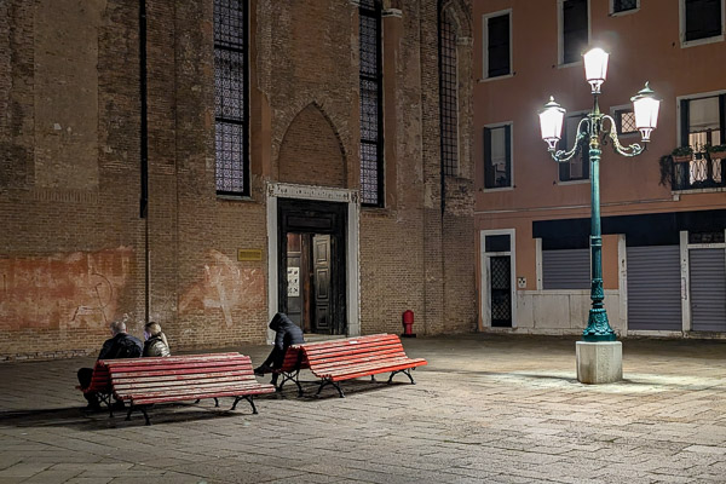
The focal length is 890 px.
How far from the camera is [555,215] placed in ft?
80.9

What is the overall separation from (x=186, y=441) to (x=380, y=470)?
97.2 inches

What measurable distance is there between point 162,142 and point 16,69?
336cm

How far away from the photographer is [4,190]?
17.0 metres

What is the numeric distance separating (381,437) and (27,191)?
10960 millimetres

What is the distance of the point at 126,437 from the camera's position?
364 inches

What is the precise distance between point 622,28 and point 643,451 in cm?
1771

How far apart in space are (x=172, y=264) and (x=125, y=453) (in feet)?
37.1

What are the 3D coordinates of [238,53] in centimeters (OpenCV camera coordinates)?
(-294, -446, 2108)

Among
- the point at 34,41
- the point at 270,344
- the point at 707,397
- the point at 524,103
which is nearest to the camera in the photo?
the point at 707,397

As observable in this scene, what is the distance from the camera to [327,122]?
22578 mm

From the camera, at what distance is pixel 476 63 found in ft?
86.5

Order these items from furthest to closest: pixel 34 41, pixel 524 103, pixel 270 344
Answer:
pixel 524 103 > pixel 270 344 > pixel 34 41

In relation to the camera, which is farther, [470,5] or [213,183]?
[470,5]

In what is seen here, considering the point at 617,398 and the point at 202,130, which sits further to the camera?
the point at 202,130

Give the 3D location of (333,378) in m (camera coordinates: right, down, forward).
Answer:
(-0.40, 1.83, 11.96)

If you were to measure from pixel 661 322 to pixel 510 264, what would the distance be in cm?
468

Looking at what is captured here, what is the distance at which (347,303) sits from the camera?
23.0 metres

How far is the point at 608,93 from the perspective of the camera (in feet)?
78.2

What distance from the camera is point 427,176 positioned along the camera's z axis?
24766 millimetres

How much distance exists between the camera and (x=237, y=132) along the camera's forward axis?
21.0 metres

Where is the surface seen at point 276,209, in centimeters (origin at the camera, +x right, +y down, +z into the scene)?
(-207, -77, 2130)
